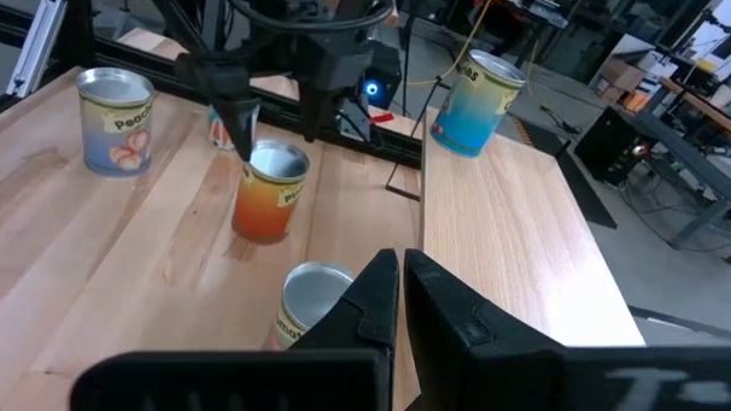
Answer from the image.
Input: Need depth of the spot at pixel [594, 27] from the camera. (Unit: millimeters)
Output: It's 4820 millimeters away.
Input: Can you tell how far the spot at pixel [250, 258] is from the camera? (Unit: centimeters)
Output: It's 42.1 centimeters away.
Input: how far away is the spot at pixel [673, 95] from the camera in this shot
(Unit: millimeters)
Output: About 3430 millimeters from the camera.
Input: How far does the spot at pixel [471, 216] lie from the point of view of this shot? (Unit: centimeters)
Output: It's roughly 35.9 centimeters from the lens.
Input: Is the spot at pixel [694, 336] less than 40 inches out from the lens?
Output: no
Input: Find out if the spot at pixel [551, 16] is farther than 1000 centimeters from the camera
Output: no
